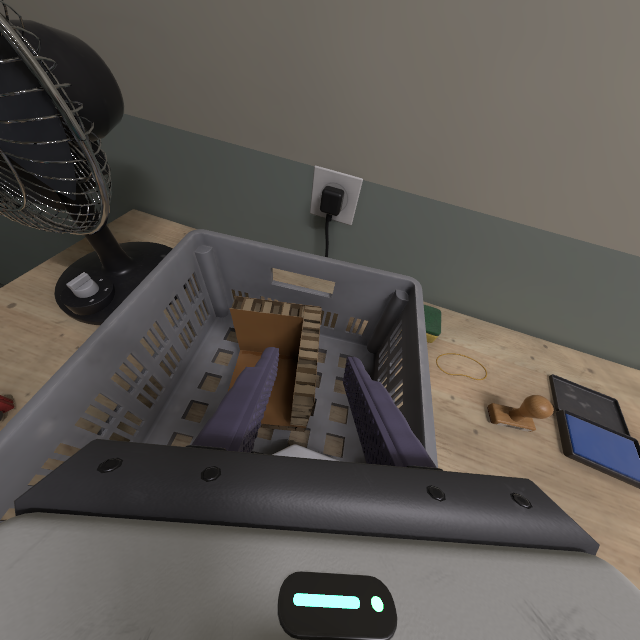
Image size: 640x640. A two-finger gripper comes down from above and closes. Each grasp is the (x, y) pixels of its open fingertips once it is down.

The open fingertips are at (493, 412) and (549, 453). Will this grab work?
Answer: No

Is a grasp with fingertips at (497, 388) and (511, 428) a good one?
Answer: No

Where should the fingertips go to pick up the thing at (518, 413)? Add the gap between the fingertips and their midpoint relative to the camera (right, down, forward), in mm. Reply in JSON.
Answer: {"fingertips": [[524, 394], [537, 429]], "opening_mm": 50, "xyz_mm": [303, 132, 356]}

